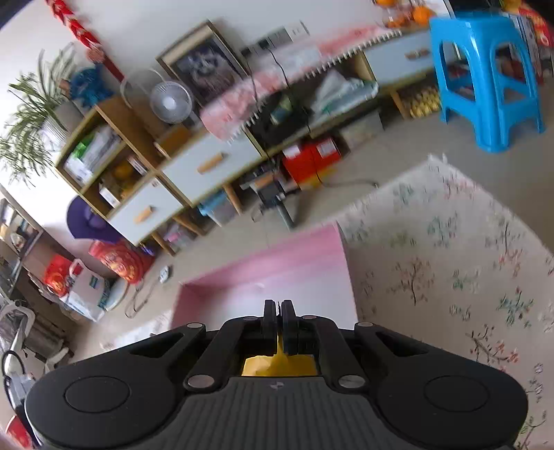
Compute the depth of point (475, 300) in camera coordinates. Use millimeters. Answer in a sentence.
Point (475, 300) sits 187 mm from the camera.
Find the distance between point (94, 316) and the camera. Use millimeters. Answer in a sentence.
Point (94, 316) lies at roughly 1414 mm from the camera.
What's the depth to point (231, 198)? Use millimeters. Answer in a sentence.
The depth at point (231, 198) is 1123 mm.
